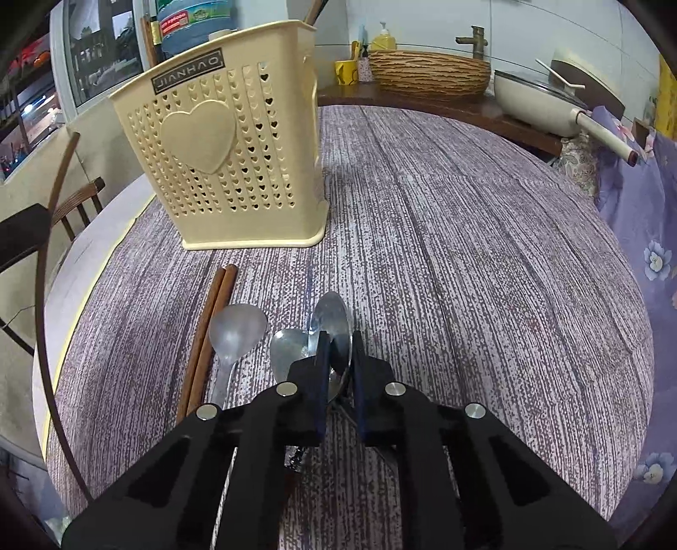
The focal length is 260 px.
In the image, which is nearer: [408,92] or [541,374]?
[541,374]

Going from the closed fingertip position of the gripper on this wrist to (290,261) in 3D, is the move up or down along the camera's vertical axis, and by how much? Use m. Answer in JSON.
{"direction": "up", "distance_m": 0.045}

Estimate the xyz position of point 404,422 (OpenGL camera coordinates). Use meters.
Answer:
(0.017, -0.040, -0.060)

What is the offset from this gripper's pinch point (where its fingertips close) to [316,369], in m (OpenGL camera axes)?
(-0.009, 0.003, 0.043)

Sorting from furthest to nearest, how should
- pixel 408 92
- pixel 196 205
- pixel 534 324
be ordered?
pixel 408 92
pixel 196 205
pixel 534 324

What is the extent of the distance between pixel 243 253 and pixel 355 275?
9.2 cm

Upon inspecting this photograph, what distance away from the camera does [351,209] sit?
0.731 feet

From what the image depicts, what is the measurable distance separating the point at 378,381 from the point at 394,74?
2.420ft

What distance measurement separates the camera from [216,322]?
15.3 cm

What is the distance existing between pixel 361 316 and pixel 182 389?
117mm

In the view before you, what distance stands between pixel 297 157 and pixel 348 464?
167mm

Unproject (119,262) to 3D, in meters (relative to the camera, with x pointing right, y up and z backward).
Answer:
(-0.237, 0.011, -0.208)

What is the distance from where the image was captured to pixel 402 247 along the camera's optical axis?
0.613 feet

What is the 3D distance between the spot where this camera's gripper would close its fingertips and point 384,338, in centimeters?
2.7

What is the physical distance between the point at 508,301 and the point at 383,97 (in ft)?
2.14

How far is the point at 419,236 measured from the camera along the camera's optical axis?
0.19 metres

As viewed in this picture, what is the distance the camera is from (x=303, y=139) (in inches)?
5.42

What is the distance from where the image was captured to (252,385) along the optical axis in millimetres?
127

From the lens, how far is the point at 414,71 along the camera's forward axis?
1.623 ft

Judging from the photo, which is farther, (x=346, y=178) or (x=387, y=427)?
(x=346, y=178)

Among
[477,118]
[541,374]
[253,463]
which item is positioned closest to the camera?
[253,463]

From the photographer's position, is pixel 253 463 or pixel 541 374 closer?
pixel 253 463

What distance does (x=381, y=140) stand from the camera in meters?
0.33

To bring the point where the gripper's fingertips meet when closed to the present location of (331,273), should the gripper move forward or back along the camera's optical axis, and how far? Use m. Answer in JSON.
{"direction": "forward", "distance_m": 0.047}

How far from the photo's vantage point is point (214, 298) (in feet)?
0.54

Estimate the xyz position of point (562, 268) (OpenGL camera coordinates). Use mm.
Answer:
(190, 4, -162)

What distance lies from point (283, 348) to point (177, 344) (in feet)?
0.26
